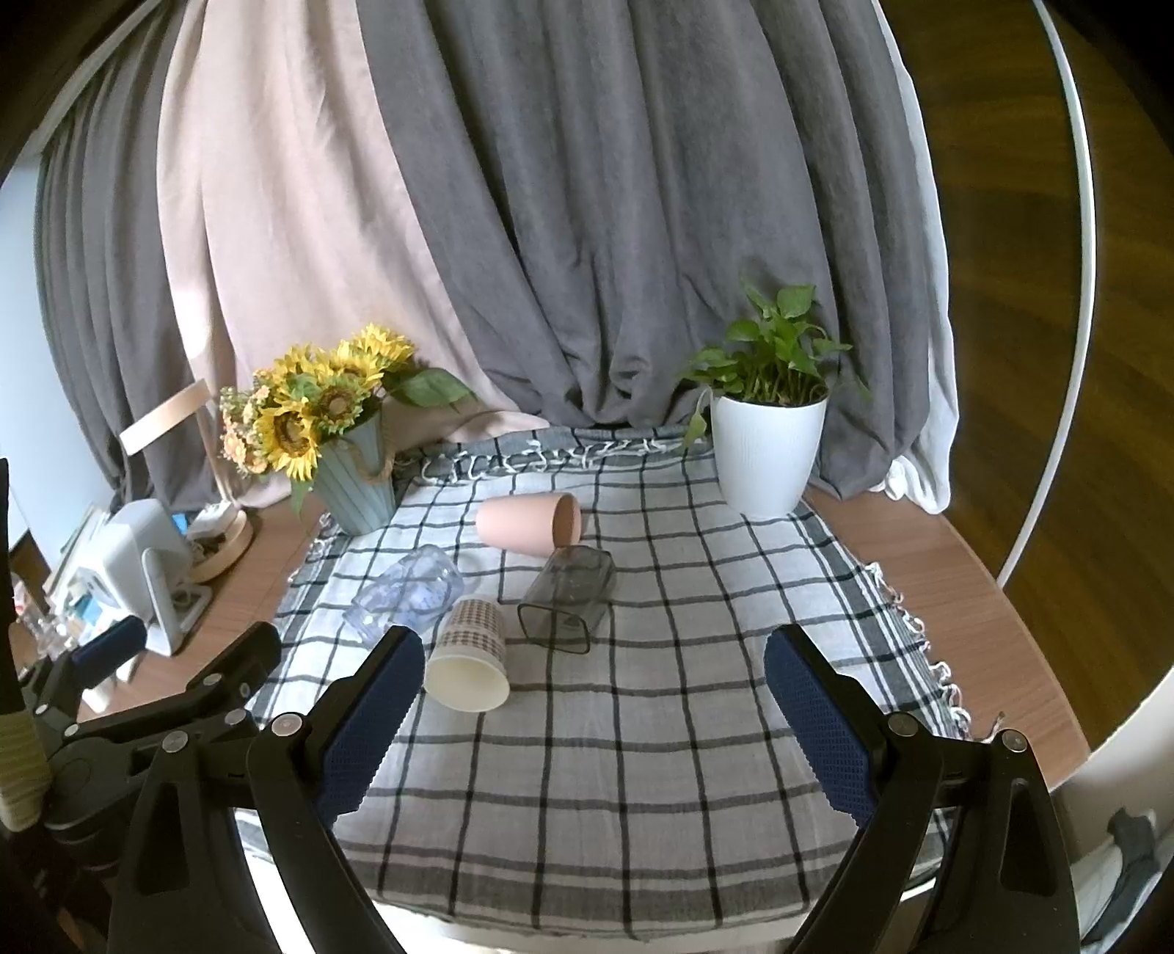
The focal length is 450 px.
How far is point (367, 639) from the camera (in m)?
0.373
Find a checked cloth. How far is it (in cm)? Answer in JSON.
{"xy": [642, 793], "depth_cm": 27.6}
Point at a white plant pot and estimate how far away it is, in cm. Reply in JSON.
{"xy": [764, 448], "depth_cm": 46.3}
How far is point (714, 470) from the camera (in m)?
0.621
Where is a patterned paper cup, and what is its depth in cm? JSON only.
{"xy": [467, 664], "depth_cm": 32.6}
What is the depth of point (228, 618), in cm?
46.1
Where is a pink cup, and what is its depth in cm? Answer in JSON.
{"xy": [536, 525], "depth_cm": 48.2}
